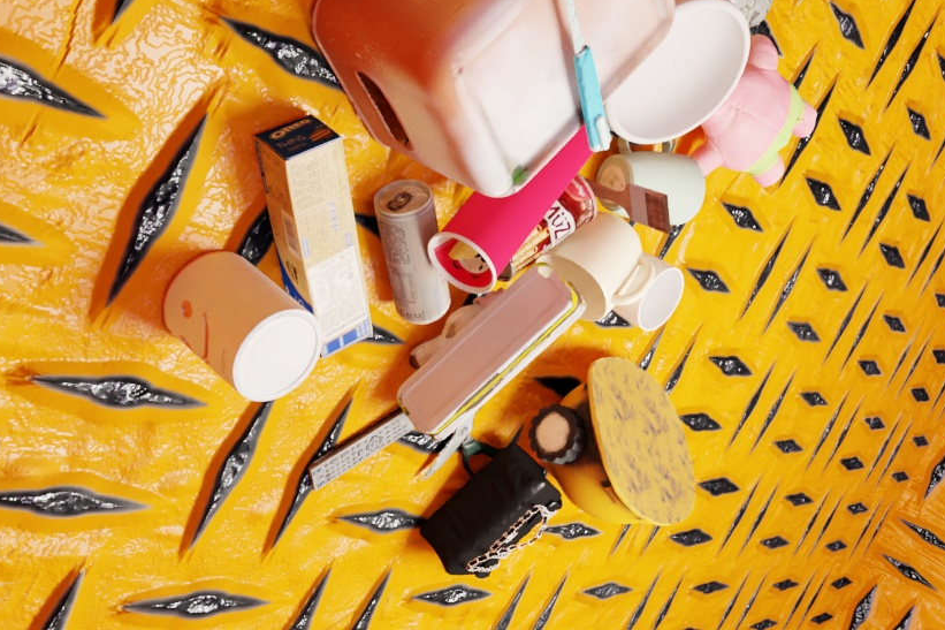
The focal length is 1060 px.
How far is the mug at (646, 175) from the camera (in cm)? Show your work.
Endpoints: (606, 157), (699, 210)
Real size ≈ 12.0 cm
Size in the image = √((699 - 606)² + (210 - 157)²) = 107 px
Depth = focal length · real size / size in the image = 1060 · 12.0 / 107 = 118.9 cm
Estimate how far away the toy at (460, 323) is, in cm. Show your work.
Endpoints: (415, 368), (500, 289)
Real size ≈ 12.0 cm
Size in the image = √((500 - 415)² + (368 - 289)²) = 116 px
Depth = focal length · real size / size in the image = 1060 · 12.0 / 116 = 109.7 cm
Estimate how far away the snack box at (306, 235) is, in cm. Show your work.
Endpoints: (295, 120), (340, 350)
Real size ≈ 19.6 cm
Size in the image = √((340 - 295)² + (350 - 120)²) = 234 px
Depth = focal length · real size / size in the image = 1060 · 19.6 / 234 = 88.8 cm
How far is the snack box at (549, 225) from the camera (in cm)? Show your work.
Endpoints: (587, 180), (500, 283)
Real size ≈ 13.6 cm
Size in the image = √((587 - 500)² + (283 - 180)²) = 135 px
Depth = focal length · real size / size in the image = 1060 · 13.6 / 135 = 106.8 cm
